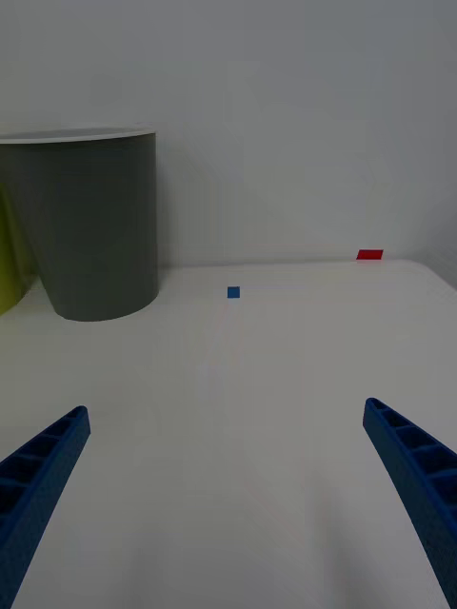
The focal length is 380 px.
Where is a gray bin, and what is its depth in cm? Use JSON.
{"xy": [89, 228], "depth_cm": 43.8}
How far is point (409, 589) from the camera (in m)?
0.223
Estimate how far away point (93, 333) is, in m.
0.485
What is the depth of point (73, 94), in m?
0.524
